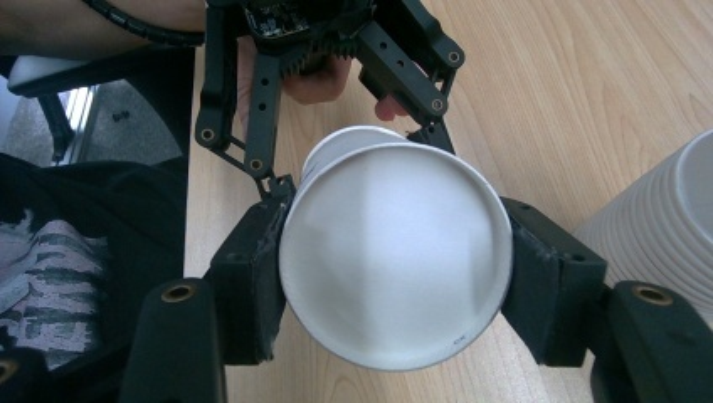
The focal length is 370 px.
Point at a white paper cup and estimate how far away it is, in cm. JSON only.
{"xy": [397, 240], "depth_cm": 8.7}
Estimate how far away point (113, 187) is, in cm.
34.3
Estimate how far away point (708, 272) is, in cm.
13.6
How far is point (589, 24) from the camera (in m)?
0.312
